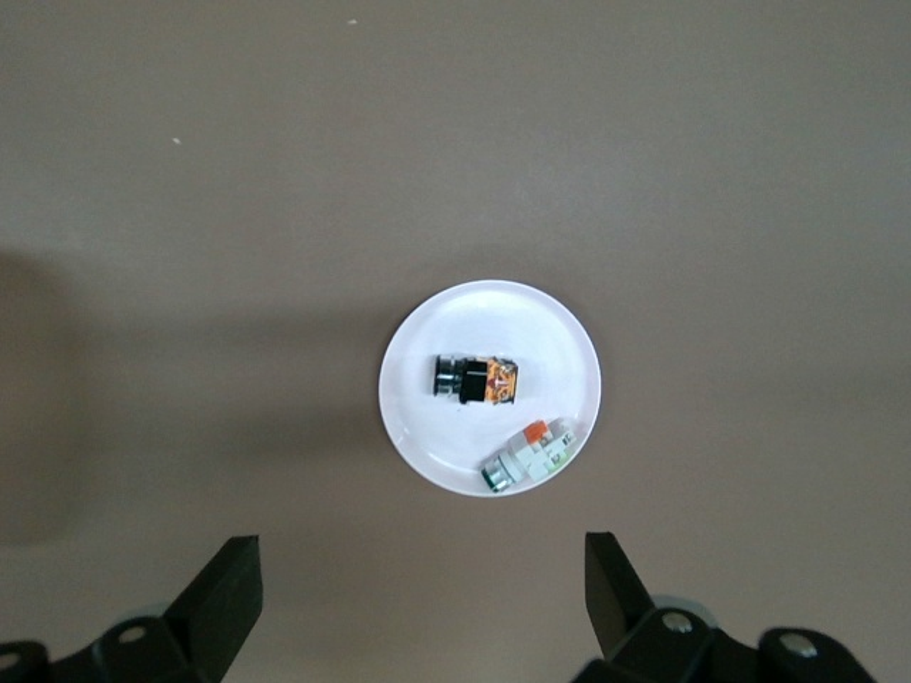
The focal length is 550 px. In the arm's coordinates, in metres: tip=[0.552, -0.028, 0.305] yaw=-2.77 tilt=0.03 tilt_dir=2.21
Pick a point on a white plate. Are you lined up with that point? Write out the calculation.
White plate: pixel (444, 437)
Where the gripper would land: (438, 365)
Gap right in the picture ~ 0.004 m
Gap up in the picture ~ -0.068 m
Picture right, in the arm's axes = (cos(yaw), sin(yaw)) = (cos(-2.77), sin(-2.77)) = (-0.932, -0.363)
Picture up, in the arm's axes = (-sin(yaw), cos(yaw)) = (0.363, -0.932)
Move = gap right * picture right + gap up * picture up = 0.004 * (-0.932, -0.363) + (-0.068) * (0.363, -0.932) = (-0.028, 0.062) m
Goal = tip + move = (0.552, -0.028) + (-0.028, 0.062) = (0.524, 0.034) m
Length of the move = sqrt((-0.028)**2 + 0.062**2) = 0.068 m
Lined up (within 0.02 m)? 0.068 >= 0.02, so no
